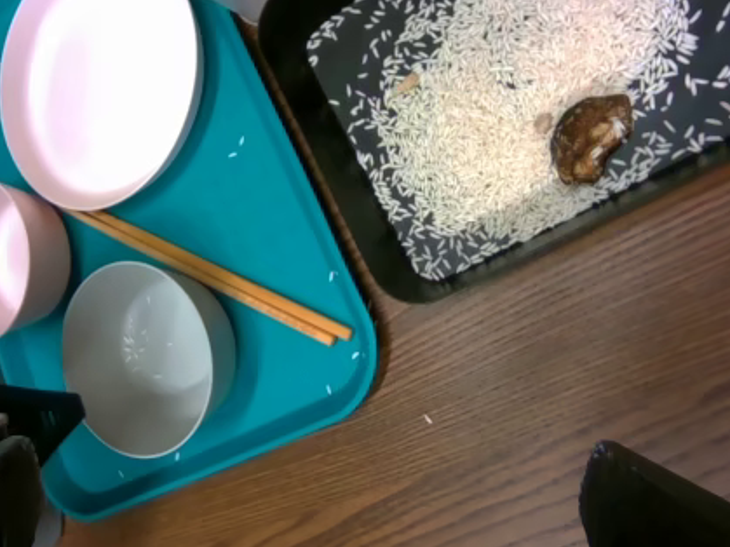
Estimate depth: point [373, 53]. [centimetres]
About 32.0 cm.
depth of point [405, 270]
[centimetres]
About 31.8 cm.
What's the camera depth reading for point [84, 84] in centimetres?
About 39.2 cm.
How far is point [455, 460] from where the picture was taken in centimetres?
About 31.8 cm.
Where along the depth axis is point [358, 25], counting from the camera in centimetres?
About 32.2 cm.
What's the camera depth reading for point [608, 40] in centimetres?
About 27.9 cm.
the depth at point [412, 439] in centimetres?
About 32.6 cm.
